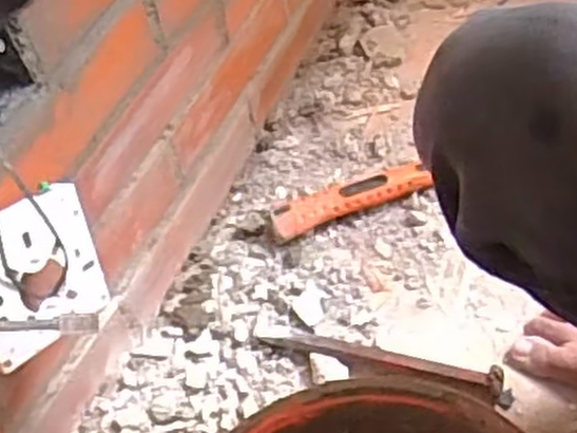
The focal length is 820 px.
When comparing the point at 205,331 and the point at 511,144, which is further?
the point at 205,331

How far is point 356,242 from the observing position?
2.523ft

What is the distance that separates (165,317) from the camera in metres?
0.735

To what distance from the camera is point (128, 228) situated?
2.213 ft

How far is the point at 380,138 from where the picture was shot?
84.2cm

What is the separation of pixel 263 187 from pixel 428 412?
35.8cm

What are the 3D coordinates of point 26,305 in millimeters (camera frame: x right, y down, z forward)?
(-158, 54, 515)

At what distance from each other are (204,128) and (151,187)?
0.276ft

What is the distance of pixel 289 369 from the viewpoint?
693mm

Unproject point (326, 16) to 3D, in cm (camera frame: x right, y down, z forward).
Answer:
(4.6, -24.0, 97.2)

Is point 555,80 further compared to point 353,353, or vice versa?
point 353,353

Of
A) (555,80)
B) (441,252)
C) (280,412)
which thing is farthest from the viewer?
(441,252)

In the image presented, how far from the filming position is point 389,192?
0.776m

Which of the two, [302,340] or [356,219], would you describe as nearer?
[302,340]

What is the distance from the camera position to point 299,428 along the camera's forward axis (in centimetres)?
51.5

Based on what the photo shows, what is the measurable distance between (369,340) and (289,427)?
8.03 inches

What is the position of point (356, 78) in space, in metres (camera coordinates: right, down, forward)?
(0.075, -0.152, 0.895)

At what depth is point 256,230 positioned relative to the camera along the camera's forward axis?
2.553 feet

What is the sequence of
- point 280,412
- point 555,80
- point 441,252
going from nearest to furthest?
point 555,80 < point 280,412 < point 441,252

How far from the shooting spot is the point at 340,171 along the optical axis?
0.821 metres

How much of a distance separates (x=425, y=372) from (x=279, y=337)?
126 millimetres

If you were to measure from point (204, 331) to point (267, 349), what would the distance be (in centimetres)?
5.8

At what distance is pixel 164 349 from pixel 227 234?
0.429 feet
